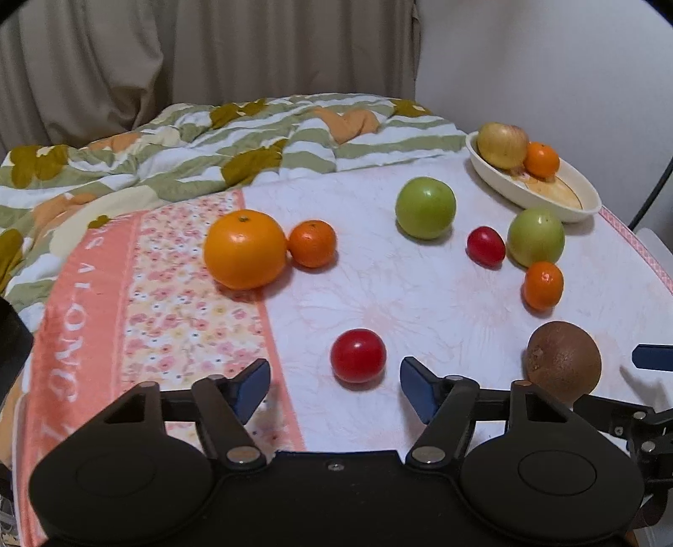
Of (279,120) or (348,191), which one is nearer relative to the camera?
(348,191)

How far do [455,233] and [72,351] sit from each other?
335mm

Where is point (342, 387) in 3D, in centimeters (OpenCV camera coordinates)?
(0.3, 5.4, 17.5)

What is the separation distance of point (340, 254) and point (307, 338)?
0.263ft

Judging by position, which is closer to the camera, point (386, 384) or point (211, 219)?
point (386, 384)

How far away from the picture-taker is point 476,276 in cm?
23.4

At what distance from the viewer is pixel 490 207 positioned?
0.991 feet

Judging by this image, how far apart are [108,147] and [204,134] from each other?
328 millimetres

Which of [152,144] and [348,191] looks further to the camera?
[152,144]

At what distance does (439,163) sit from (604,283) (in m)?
0.248

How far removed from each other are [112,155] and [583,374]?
3.596 feet

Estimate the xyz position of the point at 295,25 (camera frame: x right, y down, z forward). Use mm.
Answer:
(-171, -1120, 945)

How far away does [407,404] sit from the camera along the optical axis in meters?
0.168

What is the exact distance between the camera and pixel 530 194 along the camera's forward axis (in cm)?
26.9

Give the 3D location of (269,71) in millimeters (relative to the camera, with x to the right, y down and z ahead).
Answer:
(-293, -965, 1094)

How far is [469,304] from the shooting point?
21.6 centimetres

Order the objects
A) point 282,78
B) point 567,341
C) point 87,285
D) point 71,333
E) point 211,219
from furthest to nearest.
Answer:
point 282,78 > point 211,219 > point 87,285 > point 71,333 > point 567,341

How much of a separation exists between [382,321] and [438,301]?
0.151ft

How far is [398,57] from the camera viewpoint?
3.750 feet

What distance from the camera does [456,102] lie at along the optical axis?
1.035 metres

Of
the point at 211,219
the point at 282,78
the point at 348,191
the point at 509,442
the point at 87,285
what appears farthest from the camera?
the point at 282,78

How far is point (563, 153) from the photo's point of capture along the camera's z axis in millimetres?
699

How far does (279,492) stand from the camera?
0.051 m
